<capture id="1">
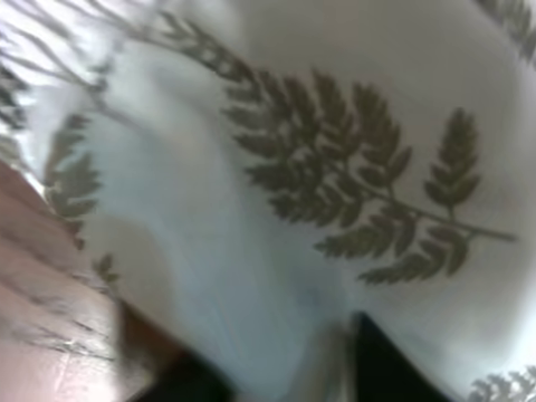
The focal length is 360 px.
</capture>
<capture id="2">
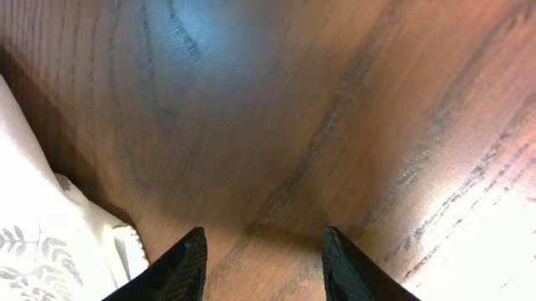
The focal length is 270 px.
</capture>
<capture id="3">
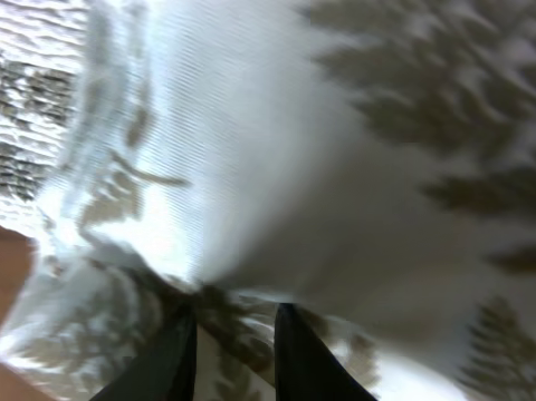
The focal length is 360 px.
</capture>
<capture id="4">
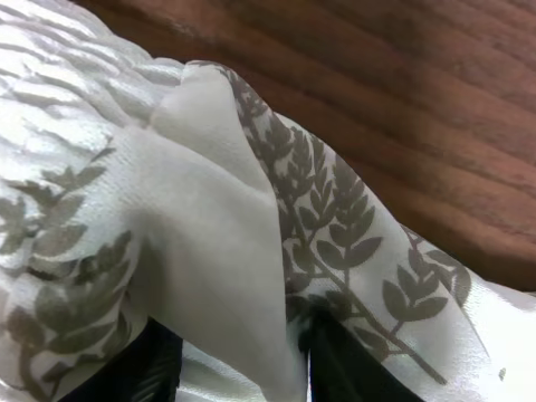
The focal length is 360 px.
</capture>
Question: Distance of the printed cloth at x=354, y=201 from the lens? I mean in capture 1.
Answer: I'd estimate 9.8 cm.

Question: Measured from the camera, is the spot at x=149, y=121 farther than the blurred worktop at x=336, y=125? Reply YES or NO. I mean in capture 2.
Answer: YES.

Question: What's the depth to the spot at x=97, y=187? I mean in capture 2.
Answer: It's 13.0 cm away.

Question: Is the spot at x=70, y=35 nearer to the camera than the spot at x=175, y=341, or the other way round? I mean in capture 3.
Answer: The spot at x=175, y=341 is closer.

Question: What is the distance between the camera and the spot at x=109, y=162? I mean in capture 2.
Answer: It's about 12.3 cm away.

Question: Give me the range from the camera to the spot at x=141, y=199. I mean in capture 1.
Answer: It's about 9.1 cm away.

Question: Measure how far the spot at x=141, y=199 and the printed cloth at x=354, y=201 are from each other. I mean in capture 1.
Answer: ~5.5 cm

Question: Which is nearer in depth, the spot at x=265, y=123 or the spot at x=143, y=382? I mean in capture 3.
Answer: The spot at x=143, y=382 is closer to the camera.

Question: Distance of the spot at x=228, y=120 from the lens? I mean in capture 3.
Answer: The spot at x=228, y=120 sits about 9.9 cm away.

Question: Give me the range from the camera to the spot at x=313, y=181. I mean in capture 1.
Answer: Looks like 9.6 cm.

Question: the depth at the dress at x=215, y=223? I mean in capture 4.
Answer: That's 7.7 cm.

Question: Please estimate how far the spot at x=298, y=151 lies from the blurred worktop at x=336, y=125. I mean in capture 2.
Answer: The distance is about 1.5 cm.

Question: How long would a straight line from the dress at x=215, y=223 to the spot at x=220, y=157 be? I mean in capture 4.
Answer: Around 1.5 cm, point to point.

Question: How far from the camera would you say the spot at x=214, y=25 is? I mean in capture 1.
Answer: 8.7 cm.

